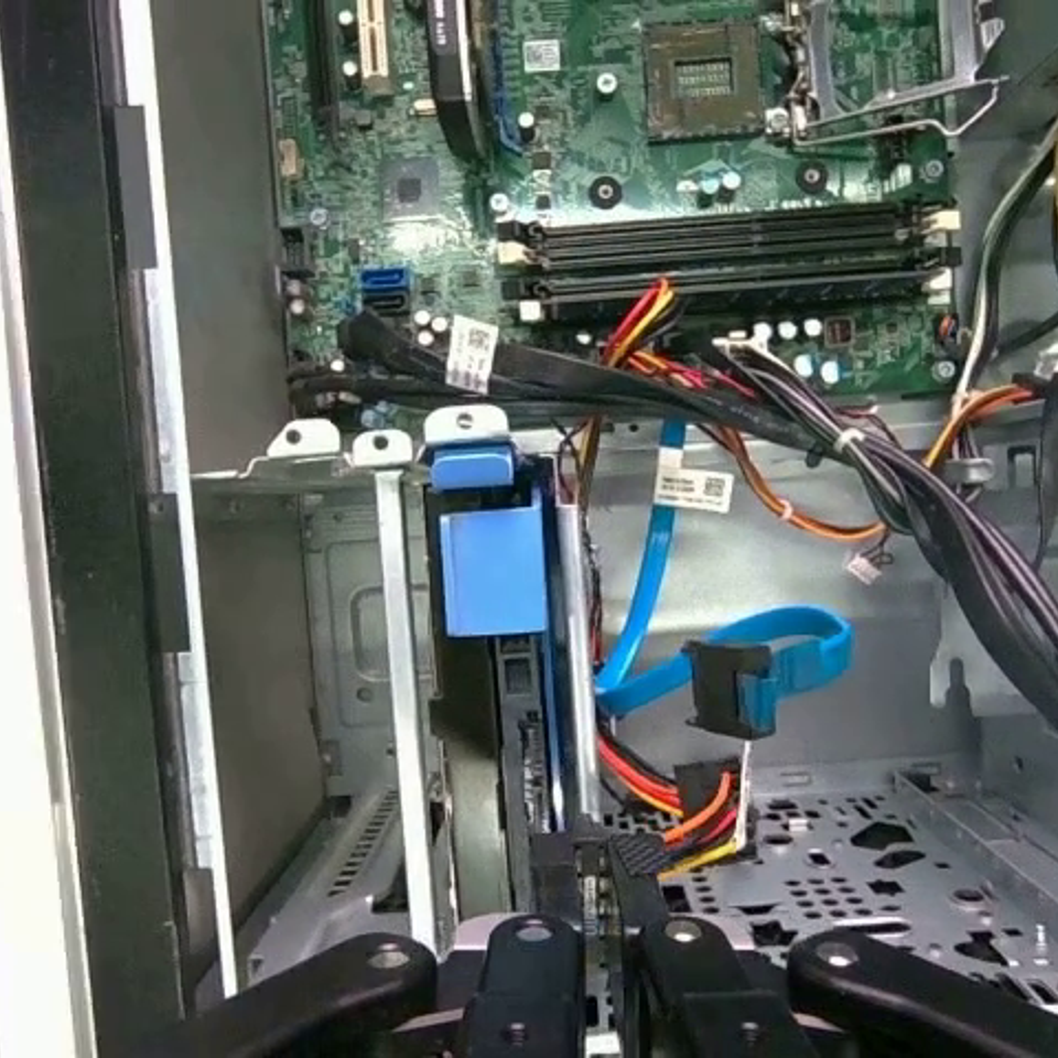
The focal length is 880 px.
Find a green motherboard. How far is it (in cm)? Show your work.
Location: (627, 120)
Edges: (278, 197), (951, 197)
Size in pixels = 951 - 278 = 673 px
Actual size ~ 24.2 cm
Depth = focal length * actual size / size in pixels = 880 * 24.2 / 673 = 31.6 cm
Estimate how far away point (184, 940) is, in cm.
17.4
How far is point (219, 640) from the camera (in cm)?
23.3
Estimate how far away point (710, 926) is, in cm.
11.6
